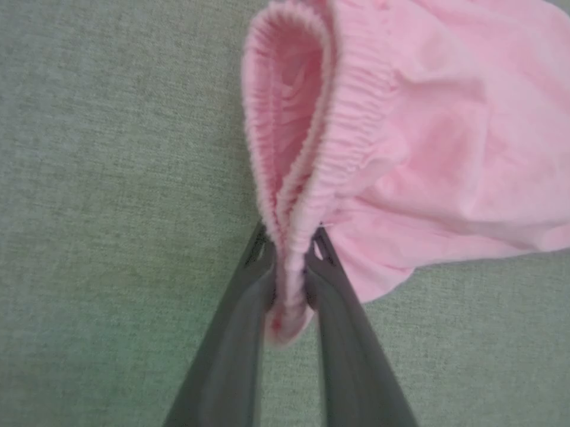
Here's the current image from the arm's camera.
- Is it more than 7 cm from the camera to the surface at (450, 381)?
a. No b. Yes
- b
- Which sits in front relative to the camera, the surface at (16, 111) or the surface at (544, 338)?
a. the surface at (544, 338) b. the surface at (16, 111)
- b
- How much more depth does the surface at (564, 276) have than the surface at (236, 183)?
a. 10.2 cm b. 5.0 cm c. 1.2 cm d. 2.4 cm
- b
- Could you estimate how far the surface at (10, 175) is from the camera?
a. 9.8 cm b. 5.8 cm c. 3.4 cm
- a
- depth of the surface at (217, 222)
a. 22.0 cm b. 11.5 cm
- b
